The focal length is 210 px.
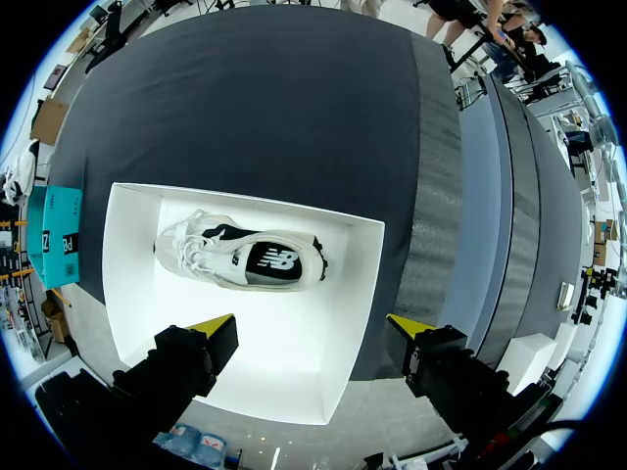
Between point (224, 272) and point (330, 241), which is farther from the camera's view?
point (330, 241)

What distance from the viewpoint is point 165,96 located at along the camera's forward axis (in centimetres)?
31.3

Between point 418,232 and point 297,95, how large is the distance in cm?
35.4

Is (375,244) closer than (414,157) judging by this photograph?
Yes

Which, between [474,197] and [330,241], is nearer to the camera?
[330,241]

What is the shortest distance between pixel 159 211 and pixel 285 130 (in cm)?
29.1

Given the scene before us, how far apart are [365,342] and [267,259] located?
25.0 centimetres

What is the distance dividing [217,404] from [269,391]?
10.0cm

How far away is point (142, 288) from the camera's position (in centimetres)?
29.3

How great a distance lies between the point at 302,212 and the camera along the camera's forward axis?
0.263m

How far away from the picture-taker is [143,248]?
29.2 cm

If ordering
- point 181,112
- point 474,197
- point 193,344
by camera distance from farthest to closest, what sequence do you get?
point 474,197, point 181,112, point 193,344

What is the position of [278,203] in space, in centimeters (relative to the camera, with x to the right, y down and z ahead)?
(-3.3, -3.7, 20.3)

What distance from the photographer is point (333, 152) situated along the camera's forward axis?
1.118ft

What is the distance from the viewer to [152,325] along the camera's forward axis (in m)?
0.319

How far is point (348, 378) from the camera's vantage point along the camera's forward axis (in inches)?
8.39

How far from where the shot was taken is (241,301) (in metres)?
0.343

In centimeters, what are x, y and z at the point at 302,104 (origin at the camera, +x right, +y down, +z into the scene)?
(-1.8, -25.8, 33.3)

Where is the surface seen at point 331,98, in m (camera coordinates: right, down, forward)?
(0.039, -0.276, 0.335)

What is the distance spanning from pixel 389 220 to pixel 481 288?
41.8 centimetres

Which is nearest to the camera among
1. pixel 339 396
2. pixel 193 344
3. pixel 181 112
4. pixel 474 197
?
pixel 193 344

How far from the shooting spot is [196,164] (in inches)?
12.97

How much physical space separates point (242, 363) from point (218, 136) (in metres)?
0.447
